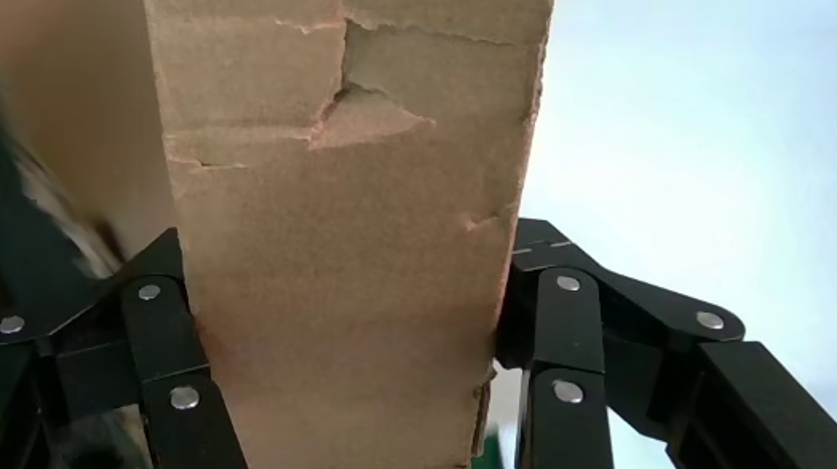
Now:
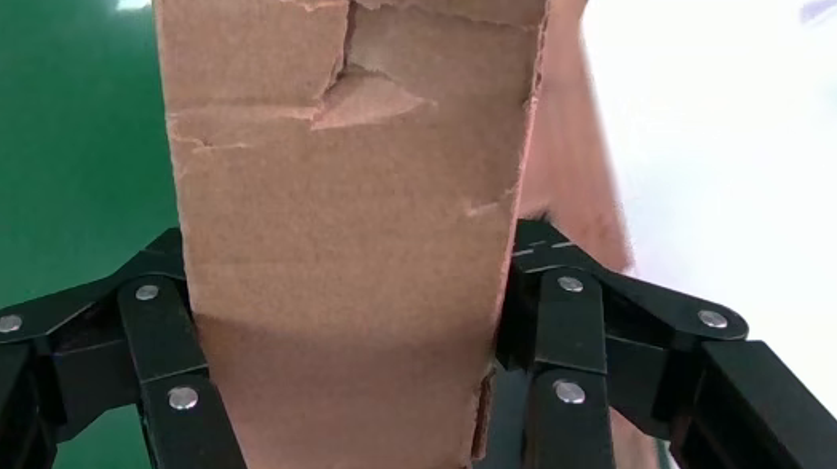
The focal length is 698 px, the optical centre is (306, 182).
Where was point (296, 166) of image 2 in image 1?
moved
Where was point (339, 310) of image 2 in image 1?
moved
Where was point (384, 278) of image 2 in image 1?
moved
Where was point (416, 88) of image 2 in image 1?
moved
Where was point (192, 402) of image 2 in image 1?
on the gripper
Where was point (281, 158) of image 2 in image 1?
moved
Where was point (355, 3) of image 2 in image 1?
moved
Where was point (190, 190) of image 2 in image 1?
moved
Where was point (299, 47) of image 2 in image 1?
moved
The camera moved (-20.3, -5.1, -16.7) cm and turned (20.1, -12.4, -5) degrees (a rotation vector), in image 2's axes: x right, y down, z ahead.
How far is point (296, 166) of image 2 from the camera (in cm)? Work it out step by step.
Match in image 1: it moved, so can't triangulate
Depth by eye ≈ 10.9 cm
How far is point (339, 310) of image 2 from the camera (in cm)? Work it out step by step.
Match in image 1: it moved, so can't triangulate
Depth by eye ≈ 12.2 cm
